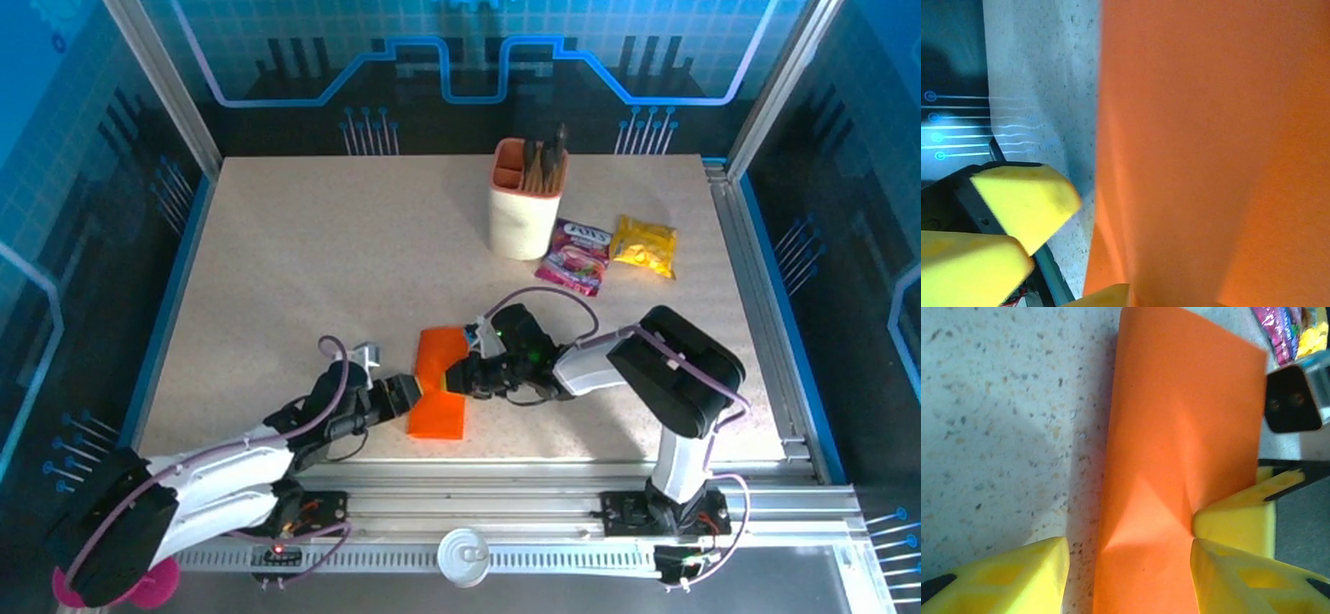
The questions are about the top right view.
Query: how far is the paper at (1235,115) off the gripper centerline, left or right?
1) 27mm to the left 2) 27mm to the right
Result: 2
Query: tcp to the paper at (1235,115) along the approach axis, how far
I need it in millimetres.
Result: 18mm.
